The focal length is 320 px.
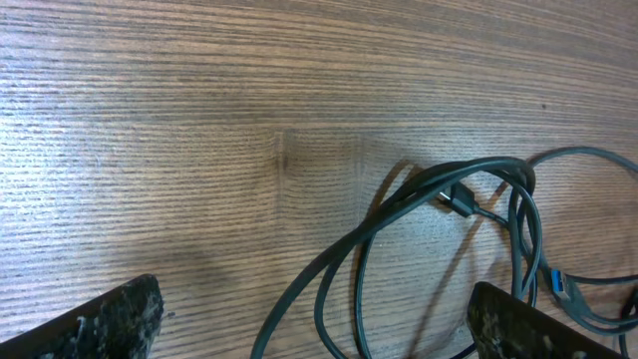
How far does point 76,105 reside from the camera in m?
0.108

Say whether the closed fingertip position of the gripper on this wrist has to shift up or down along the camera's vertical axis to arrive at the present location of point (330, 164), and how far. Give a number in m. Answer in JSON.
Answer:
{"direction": "up", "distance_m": 0.041}

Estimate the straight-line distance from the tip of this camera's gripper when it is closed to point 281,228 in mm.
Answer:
45

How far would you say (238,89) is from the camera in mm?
127

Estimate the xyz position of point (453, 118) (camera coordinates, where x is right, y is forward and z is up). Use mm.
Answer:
(68, 166, 32)

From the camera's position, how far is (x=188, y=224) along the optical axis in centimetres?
12.2

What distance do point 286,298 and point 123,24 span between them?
12.0 centimetres

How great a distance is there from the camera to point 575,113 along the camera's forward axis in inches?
7.89

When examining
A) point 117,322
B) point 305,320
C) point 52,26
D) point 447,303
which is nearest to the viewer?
point 117,322

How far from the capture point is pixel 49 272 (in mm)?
107

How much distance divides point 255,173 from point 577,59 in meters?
0.211

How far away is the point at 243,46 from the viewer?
127mm

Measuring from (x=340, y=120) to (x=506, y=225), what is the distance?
0.383ft

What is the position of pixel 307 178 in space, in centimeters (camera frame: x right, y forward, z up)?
(-0.5, 13.9, 0.1)

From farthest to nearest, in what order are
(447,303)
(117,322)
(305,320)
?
(447,303), (305,320), (117,322)

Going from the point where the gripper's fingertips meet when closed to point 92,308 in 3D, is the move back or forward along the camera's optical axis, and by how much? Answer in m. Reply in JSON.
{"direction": "back", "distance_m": 0.026}

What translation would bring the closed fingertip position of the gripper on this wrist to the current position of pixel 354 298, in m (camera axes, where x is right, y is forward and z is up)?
(0.017, 0.054, -0.021)

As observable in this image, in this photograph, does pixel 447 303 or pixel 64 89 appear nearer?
pixel 64 89

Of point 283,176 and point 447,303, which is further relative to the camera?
point 447,303

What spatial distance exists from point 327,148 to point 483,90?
0.316 feet

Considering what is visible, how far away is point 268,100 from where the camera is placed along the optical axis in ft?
0.430

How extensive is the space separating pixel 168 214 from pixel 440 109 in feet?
0.437

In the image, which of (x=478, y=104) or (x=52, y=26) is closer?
(x=52, y=26)

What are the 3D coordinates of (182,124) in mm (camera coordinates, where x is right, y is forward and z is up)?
(-51, 120, 21)

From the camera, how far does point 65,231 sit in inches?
4.27

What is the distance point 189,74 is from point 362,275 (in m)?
0.111

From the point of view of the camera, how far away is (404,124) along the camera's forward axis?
6.10 inches
